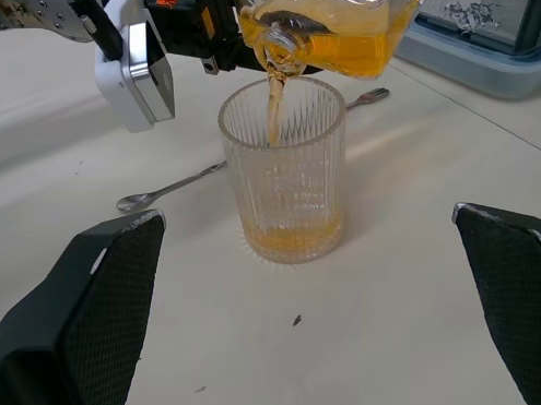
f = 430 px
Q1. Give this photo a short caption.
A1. Robot pouring amber liquid

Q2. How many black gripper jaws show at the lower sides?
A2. Two

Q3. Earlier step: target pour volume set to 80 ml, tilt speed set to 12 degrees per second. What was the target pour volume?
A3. The target pour volume was 80 ml.

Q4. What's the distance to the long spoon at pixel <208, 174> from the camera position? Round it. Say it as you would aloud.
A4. Thirty-four centimetres.

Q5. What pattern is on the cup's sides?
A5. Vertical ridges

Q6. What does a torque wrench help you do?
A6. It helps you tighten a bolt to a specific torque.

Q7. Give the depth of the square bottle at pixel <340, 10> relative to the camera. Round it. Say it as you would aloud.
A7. Twenty centimetres.

